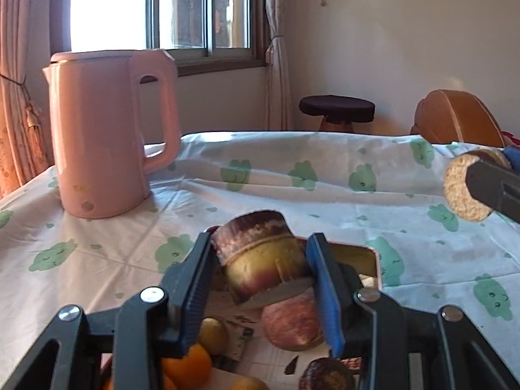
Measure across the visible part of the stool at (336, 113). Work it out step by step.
Physical span ≈ 55.1 cm
Opposite edges: (301, 113), (374, 114)
Apparent span = √((374 − 301)² + (114 − 113)²) = 73 px
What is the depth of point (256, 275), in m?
0.092
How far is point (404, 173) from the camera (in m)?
0.405
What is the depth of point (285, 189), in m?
0.390
